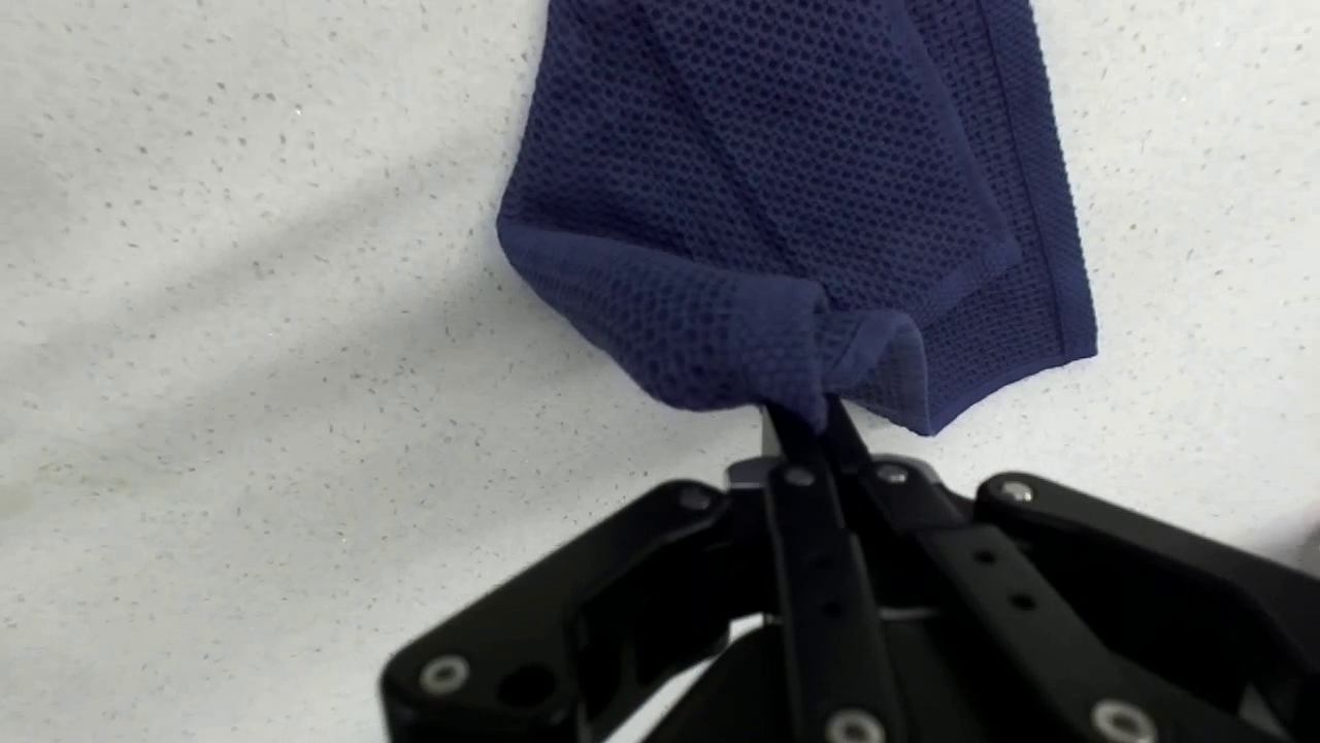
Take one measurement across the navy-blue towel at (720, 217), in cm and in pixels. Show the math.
Physical size ≈ 23.9 cm
Endpoints: (499, 217), (1074, 217)
Apparent size = 1074 - 499 = 575 px
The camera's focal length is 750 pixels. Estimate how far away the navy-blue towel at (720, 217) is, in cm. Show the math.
Distance from the camera = focal length * physical size / apparent size = 750 * 23.9 / 575 = 31.2 cm
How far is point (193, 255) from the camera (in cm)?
28.9
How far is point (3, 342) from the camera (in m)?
0.30
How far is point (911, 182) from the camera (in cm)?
30.2
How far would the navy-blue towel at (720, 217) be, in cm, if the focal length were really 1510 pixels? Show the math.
Distance from the camera = focal length * physical size / apparent size = 1510 * 23.9 / 575 = 62.8 cm
